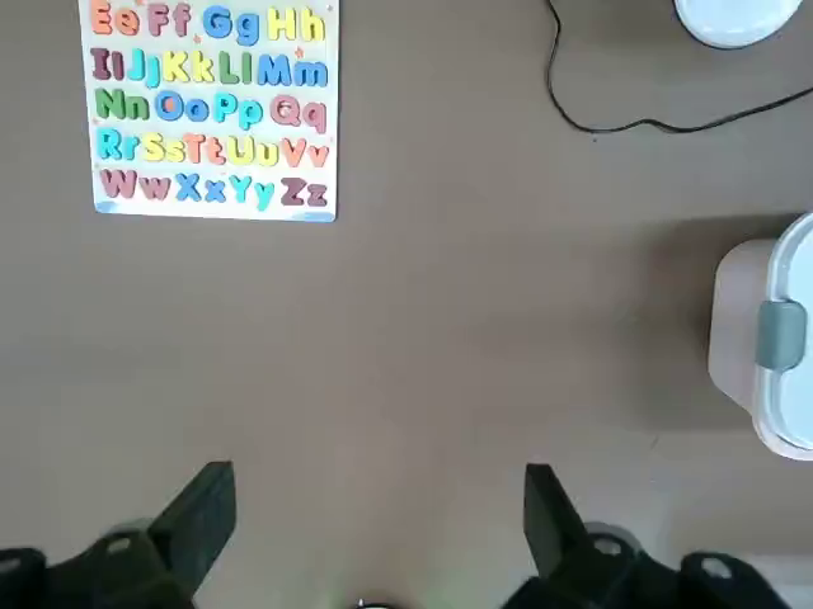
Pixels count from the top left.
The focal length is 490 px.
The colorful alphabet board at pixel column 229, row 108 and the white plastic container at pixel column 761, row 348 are 62.6 cm apart.
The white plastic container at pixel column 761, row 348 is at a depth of 47.8 cm.
